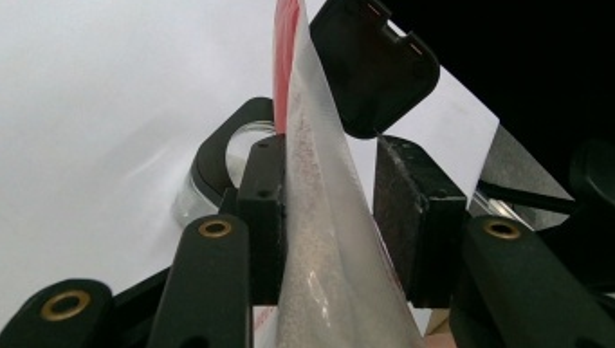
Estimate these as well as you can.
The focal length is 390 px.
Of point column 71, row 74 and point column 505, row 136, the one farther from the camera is point column 505, row 136.
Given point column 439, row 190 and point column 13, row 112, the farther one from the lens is point column 13, row 112.
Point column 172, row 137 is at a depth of 11.4 inches.
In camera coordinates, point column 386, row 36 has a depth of 7.7 inches.
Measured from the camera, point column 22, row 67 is 10.1 inches away.
